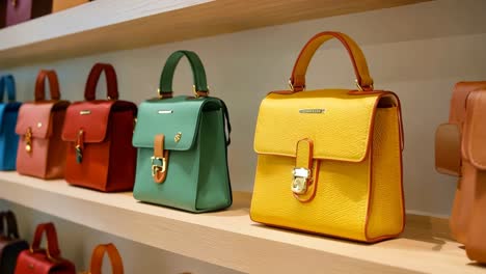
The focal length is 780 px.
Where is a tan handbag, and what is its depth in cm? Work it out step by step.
Pixel: (42, 132)
Opposite edges: (38, 176), (47, 71)
Size in pixels = sqrt((47 - 38)^2 + (176 - 71)^2) = 105 px
Physical size ≈ 24.1 cm
Depth = focal length * physical size / size in pixels = 780 * 24.1 / 105 = 179.0 cm
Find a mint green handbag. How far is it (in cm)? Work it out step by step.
Pixel: (183, 144)
Opposite edges: (179, 51), (185, 209)
Size in pixels = sqrt((185 - 179)^2 + (209 - 51)^2) = 158 px
Physical size ≈ 27.4 cm
Depth = focal length * physical size / size in pixels = 780 * 27.4 / 158 = 135.3 cm
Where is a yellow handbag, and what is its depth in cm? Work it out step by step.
Pixel: (329, 156)
Opposite edges: (319, 33), (340, 237)
Size in pixels = sqrt((340 - 319)^2 + (237 - 33)^2) = 205 px
Physical size ≈ 30.3 cm
Depth = focal length * physical size / size in pixels = 780 * 30.3 / 205 = 115.3 cm
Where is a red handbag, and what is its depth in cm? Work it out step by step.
Pixel: (101, 137)
Opposite edges: (100, 63), (101, 190)
Size in pixels = sqrt((101 - 100)^2 + (190 - 63)^2) = 127 px
Physical size ≈ 25.5 cm
Depth = focal length * physical size / size in pixels = 780 * 25.5 / 127 = 156.6 cm
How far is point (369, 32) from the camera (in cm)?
134.8
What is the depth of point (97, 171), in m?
1.549
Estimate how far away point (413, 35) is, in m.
1.293
